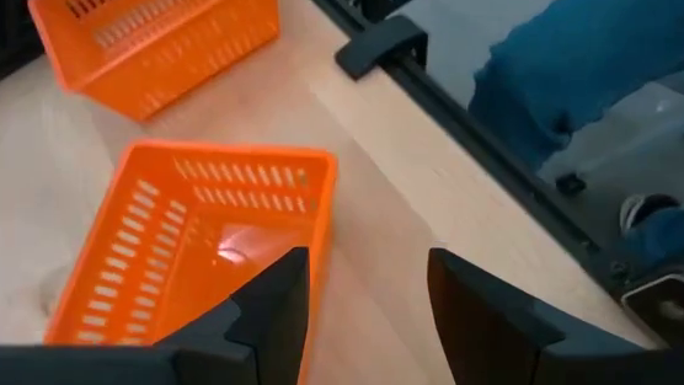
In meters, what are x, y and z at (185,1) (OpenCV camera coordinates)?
(-0.124, -0.150, 0.313)

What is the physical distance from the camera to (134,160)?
0.196 metres

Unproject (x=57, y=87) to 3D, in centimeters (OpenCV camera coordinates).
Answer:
(-22.2, -8.2, 30.5)

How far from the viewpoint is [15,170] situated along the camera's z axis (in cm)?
27.7

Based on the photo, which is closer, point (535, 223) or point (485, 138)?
point (535, 223)

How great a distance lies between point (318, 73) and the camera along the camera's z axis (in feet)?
0.863

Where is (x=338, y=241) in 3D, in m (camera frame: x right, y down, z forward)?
(-0.002, 0.026, 0.214)

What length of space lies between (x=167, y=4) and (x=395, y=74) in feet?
0.639

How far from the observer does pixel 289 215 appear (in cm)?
21.8

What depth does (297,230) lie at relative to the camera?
0.221 metres

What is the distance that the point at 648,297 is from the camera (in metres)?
0.161

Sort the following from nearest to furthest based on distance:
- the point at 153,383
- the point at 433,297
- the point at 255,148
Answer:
the point at 153,383, the point at 433,297, the point at 255,148

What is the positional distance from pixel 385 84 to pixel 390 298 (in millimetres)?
130

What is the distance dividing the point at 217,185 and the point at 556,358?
0.185 metres

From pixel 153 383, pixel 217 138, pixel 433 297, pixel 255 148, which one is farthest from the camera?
pixel 217 138

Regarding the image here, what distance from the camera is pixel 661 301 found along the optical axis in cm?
15.7

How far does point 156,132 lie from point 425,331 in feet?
0.695

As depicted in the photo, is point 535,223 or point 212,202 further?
point 212,202

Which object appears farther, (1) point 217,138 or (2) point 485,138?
(1) point 217,138

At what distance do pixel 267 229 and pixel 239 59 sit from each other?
0.131 metres

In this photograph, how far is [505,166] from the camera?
0.215 metres

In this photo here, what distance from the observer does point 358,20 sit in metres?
0.272

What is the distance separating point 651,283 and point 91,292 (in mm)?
239
